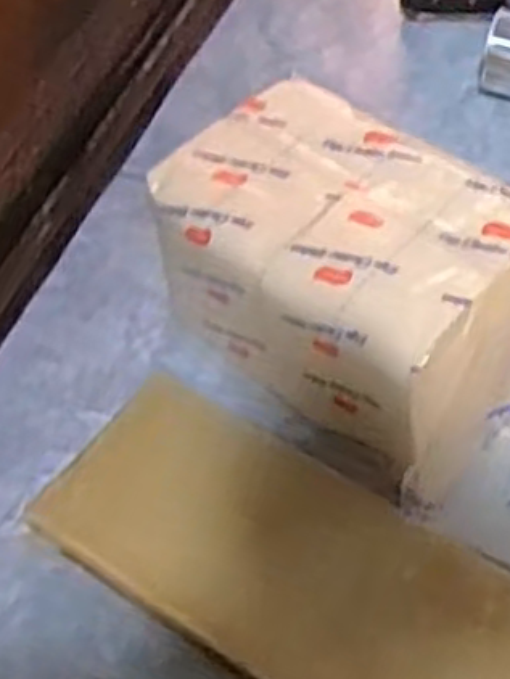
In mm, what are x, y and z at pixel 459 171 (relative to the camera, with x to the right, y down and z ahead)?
(74, -61, 375)

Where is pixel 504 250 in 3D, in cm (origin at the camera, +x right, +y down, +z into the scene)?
(8.4, -3.0, 35.2)

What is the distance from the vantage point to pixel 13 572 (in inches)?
15.47

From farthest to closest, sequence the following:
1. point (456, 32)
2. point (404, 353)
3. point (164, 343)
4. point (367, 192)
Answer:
point (456, 32) → point (164, 343) → point (367, 192) → point (404, 353)

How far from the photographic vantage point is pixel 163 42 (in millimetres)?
505

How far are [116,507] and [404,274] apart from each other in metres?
0.135

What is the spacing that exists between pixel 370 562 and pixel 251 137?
158mm

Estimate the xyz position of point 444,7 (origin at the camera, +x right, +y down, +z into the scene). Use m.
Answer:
(0.099, -0.174, 0.532)

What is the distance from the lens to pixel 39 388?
1.445 feet

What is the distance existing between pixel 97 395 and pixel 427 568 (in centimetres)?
15.3

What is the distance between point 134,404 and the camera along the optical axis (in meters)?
0.413

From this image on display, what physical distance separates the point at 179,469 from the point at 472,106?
234 millimetres

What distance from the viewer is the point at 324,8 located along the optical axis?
56.0 centimetres

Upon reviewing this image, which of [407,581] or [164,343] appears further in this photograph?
[164,343]

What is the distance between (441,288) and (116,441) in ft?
0.459

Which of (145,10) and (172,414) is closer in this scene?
(172,414)

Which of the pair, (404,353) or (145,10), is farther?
(145,10)

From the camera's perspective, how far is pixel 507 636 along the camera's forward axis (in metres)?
0.343

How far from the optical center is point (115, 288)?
0.468 m

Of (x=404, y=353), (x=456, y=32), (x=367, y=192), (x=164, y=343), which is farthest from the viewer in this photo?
(x=456, y=32)

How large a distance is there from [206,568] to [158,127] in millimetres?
230

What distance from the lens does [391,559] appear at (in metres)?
0.358

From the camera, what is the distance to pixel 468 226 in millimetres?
359
